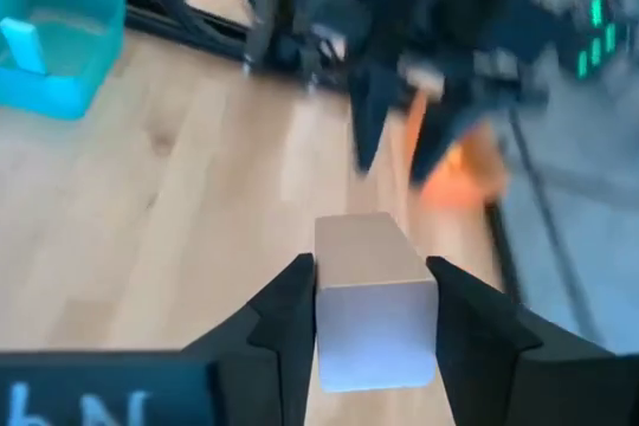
The pale wood block located at (369, 296) sits 4 in from the camera.
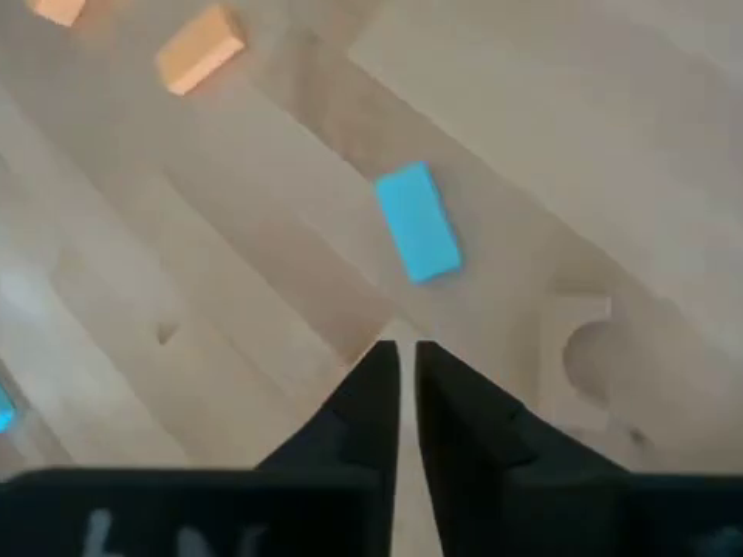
The teal block located at (415, 225) sits 11 in from the camera.
